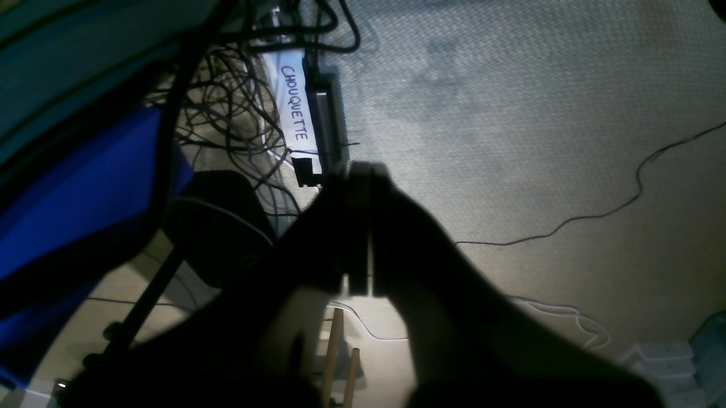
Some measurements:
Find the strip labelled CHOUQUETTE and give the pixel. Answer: (298, 105)
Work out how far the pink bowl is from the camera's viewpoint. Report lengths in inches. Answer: I don't see a pink bowl.
